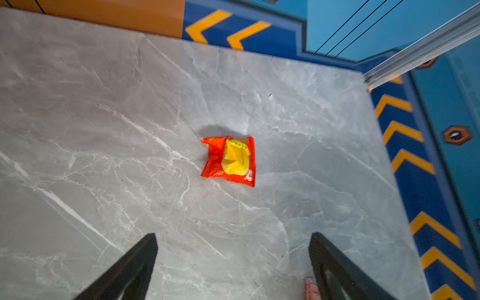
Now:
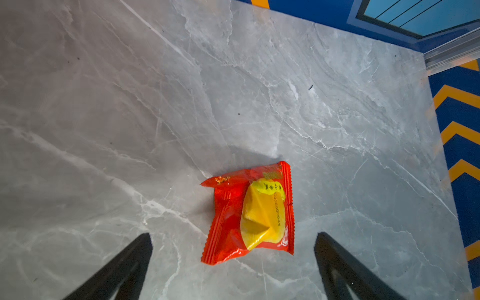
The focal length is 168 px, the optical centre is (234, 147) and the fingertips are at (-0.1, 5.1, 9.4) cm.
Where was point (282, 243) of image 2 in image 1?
[247, 177]
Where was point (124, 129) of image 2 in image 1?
[161, 114]
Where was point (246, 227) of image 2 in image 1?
[224, 162]
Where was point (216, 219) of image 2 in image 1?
[209, 161]
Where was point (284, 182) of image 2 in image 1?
[250, 146]
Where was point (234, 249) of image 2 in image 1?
[217, 171]
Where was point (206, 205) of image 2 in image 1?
[204, 157]
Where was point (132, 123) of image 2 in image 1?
[165, 111]
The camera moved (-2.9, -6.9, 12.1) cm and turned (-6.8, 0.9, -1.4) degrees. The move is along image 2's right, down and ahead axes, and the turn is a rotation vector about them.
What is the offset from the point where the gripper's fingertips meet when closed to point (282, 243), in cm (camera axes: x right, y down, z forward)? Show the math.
Same point in image 1: (247, 177)
Lens distortion: small
Corrected for the turn = (247, 177) rotated by (6.8, -0.9, 1.4) degrees = (244, 157)
Disparity in y = 157 − 243 = -86 px
Pixels from centre = 157 − 147 = 10 px
Depth = (focal length × move down − pixels from centre × move ahead) / disparity = (168 × (-6.9) − 10 × 12.1) / (-86) = (-1159.2 − 121) / (-86) = -1280.2 / (-86) = 14.9 cm
Right of the camera ≈ 4.3 cm
Down from the camera ≈ 8.0 cm
Offset = (right, down, depth) − fingertips = (4.3, 8.0, 14.9) − (-0.1, 5.1, 9.4) = (4.4, 2.9, 5.5) cm
Between the fingers? no
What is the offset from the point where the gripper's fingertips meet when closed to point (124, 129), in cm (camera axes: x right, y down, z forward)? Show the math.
Same point in image 1: (161, 114)
Lens distortion: small, but non-square pixels can throw off triangulation
Depth by eye ≈ 13.8 cm
Right of the camera ≈ -9.0 cm
Down from the camera ≈ -1.3 cm
Offset = (right, down, depth) − fingertips = (-9.0, -1.3, 13.8) − (-0.1, 5.1, 9.4) = (-8.9, -6.4, 4.4) cm
Between the fingers? no
